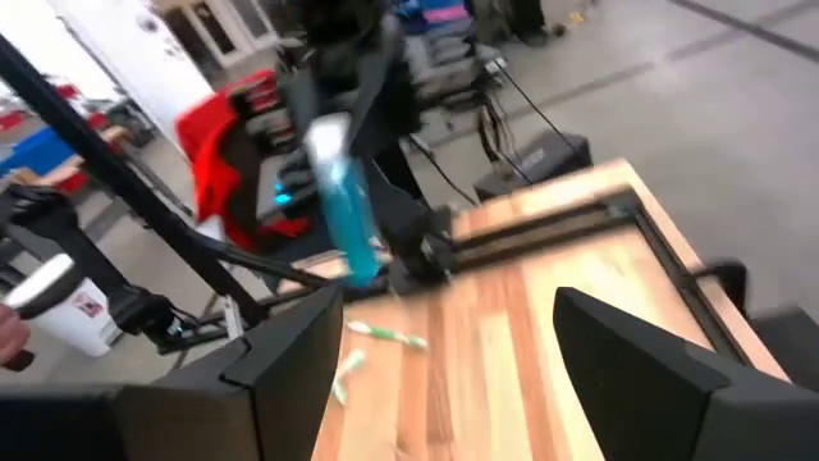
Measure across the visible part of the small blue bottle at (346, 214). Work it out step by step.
True size ≈ 10.3 cm
Edge pixels: (324, 117), (363, 285)
Size in the image = √((363 − 324)² + (285 − 117)²) = 172 px
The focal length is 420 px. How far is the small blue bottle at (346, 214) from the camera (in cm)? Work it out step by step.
Distance = focal length × true size ÷ size in the image = 420 × 10.3 ÷ 172 = 25.2 cm
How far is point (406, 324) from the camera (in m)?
0.70
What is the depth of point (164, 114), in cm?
400.5
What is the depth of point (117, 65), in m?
3.71
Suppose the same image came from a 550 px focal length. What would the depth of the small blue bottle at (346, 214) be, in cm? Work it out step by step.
Distance = focal length × true size ÷ size in the image = 550 × 10.3 ÷ 172 = 32.9 cm
